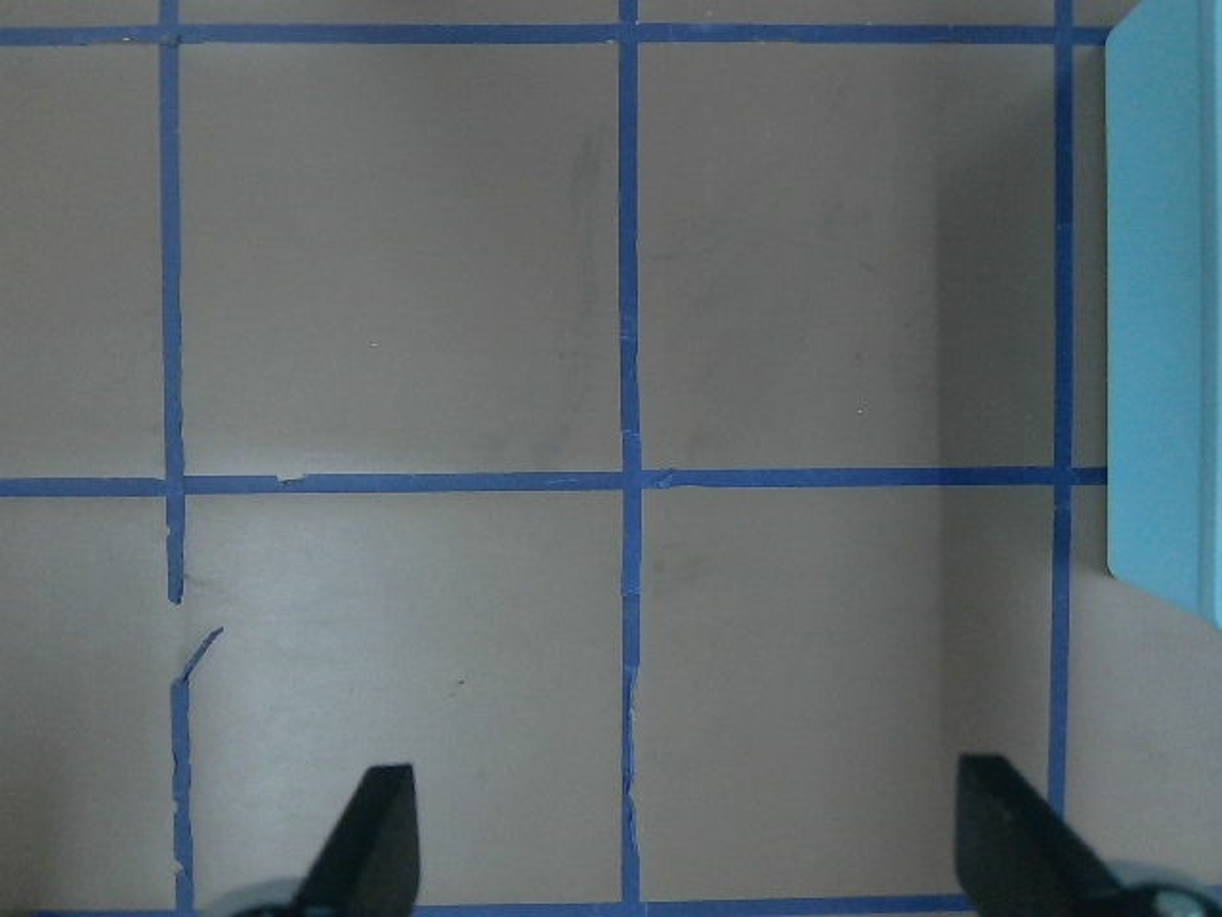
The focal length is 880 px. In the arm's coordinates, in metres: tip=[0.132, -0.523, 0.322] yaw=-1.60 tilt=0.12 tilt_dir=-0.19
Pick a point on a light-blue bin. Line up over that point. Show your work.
Light-blue bin: at (1165, 402)
Going straight down, the gripper lands at: (629, 577)
Offset right in the image ≈ 0.263 m
Offset up in the image ≈ 0.089 m
Image right, in the arm's axes = (cos(yaw), sin(yaw)) = (cos(-1.60), sin(-1.60)) = (-0.029, -1.000)
Image up, in the arm's axes = (-sin(yaw), cos(yaw)) = (1.000, -0.029)
Move = offset right · image right + offset up · image up = 0.263 · (-0.029, -1.000) + 0.089 · (1.000, -0.029) = (0.081, -0.266) m
Target = tip + move = (0.132, -0.523) + (0.081, -0.266) = (0.213, -0.789) m
Distance to move = √(0.081² + (-0.266)²) = 0.278 m
Lined up to begin with (within 0.02 m)? 0.278 ≥ 0.02, so no
